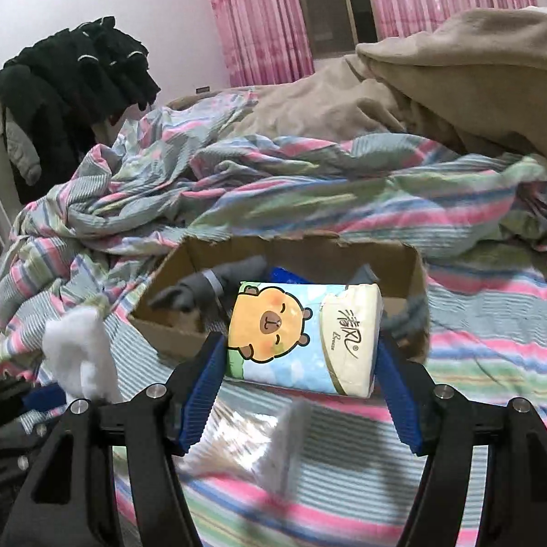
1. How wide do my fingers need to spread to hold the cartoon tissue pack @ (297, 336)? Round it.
roughly 4 centimeters
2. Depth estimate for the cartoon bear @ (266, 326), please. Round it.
roughly 11 centimeters
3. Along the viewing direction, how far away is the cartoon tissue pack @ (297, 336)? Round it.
roughly 11 centimeters
